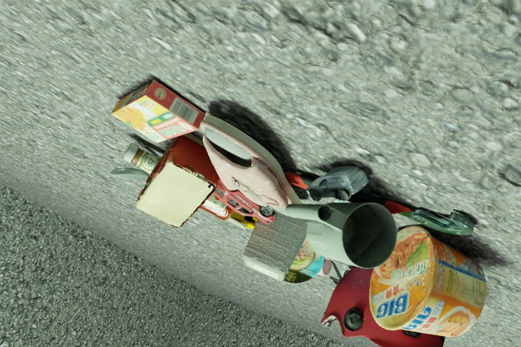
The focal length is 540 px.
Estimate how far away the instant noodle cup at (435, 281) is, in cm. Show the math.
Edges: (369, 283), (486, 283)
Real size ≈ 16.8 cm
Size in pixels = 486 - 369 = 117 px
Distance = focal length × real size / size in pixels = 540 × 16.8 / 117 = 77.5 cm
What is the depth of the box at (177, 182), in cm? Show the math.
Edges: (204, 148), (156, 218)
Real size ≈ 13.1 cm
Size in pixels = √((204 - 156)² + (218 - 148)²) = 85 px
Distance = focal length × real size / size in pixels = 540 × 13.1 / 85 = 83.2 cm
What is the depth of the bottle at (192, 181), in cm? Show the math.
Edges: (125, 150), (226, 219)
Real size ≈ 21.3 cm
Size in pixels = √((226 - 125)² + (219 - 150)²) = 122 px
Distance = focal length × real size / size in pixels = 540 × 21.3 / 122 = 94.3 cm
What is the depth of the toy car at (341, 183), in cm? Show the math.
Edges: (313, 199), (364, 171)
Real size ≈ 7.4 cm
Size in pixels = √((364 - 313)² + (199 - 171)²) = 58 px
Distance = focal length × real size / size in pixels = 540 × 7.4 / 58 = 68.9 cm
